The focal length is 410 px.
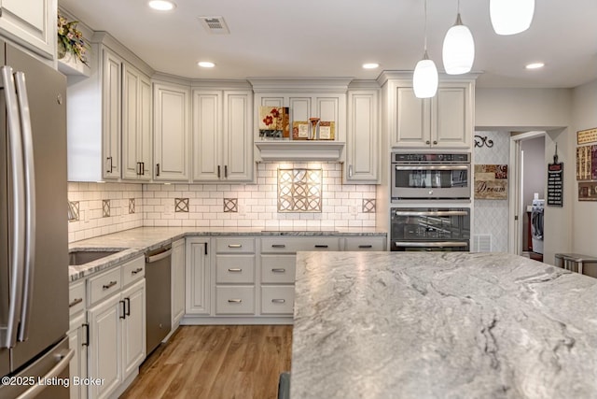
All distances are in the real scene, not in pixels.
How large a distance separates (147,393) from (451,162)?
325cm

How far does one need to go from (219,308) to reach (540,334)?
3.35m

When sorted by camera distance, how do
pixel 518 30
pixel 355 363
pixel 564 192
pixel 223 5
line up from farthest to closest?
pixel 564 192 → pixel 223 5 → pixel 518 30 → pixel 355 363

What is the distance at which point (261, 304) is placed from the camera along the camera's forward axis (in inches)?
160

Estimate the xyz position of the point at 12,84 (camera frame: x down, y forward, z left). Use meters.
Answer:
(-0.36, 1.30, 0.91)

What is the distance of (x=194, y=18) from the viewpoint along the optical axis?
2758 millimetres

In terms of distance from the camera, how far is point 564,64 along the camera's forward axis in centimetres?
368

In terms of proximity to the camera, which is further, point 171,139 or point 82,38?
point 171,139

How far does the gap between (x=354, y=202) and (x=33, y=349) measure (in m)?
3.53

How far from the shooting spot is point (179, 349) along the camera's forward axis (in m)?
3.44

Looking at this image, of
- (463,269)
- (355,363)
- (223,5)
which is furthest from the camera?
(223,5)

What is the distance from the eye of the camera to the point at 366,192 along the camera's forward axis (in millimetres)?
4594

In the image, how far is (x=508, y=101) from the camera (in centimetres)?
450

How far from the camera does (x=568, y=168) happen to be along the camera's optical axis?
4.55 meters

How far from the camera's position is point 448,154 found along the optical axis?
401 centimetres

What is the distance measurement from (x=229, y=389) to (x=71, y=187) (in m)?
1.89

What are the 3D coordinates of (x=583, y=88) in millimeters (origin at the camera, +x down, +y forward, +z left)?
(-1172, 4328, -3010)

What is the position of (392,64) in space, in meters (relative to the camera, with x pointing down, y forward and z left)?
(-1.23, 3.73, -0.85)

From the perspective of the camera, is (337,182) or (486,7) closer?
(486,7)

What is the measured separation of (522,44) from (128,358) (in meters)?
3.66

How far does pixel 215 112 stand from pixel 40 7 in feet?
8.51

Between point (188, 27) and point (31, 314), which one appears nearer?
point (31, 314)

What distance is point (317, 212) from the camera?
4.60 meters
